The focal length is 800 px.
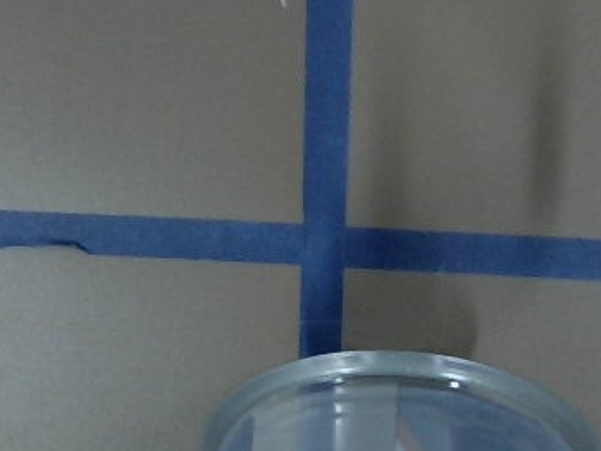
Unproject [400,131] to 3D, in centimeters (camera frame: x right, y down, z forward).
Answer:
(2.2, -2.1, 17.6)

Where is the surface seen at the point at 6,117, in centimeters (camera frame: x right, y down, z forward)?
(-6.7, -2.4, 18.3)

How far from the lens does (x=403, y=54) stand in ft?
0.56

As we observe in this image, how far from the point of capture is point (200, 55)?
17.5cm

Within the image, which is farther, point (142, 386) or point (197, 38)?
point (142, 386)

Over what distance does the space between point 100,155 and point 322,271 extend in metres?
0.06

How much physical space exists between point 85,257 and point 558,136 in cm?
11.2

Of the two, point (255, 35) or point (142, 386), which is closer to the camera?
point (255, 35)

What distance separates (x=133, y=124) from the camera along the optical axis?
181 millimetres

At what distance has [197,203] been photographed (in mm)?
185

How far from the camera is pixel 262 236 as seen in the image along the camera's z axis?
0.608 feet

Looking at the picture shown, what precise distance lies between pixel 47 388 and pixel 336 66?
0.348 feet

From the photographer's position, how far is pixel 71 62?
7.01 inches

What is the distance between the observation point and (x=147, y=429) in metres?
0.20

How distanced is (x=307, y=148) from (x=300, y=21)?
0.03 meters

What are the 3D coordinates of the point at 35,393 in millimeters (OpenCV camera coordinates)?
(-65, 41, 201)

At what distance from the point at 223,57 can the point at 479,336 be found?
0.286 feet

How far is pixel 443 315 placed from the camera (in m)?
0.19

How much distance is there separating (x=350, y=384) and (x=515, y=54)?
8.5cm

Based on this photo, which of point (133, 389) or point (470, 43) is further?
point (133, 389)

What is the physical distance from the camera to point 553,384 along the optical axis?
0.19m
